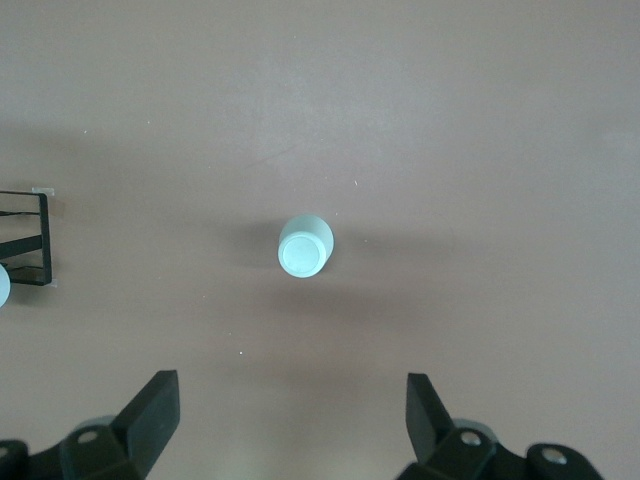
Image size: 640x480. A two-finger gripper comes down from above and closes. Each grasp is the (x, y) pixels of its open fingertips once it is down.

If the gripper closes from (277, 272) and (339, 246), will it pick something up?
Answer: Yes

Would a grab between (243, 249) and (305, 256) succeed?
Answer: No

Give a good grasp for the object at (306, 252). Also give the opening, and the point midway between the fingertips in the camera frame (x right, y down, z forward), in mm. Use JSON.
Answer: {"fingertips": [[274, 236], [334, 255]], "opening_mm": 77, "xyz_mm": [-22, 5, 476]}

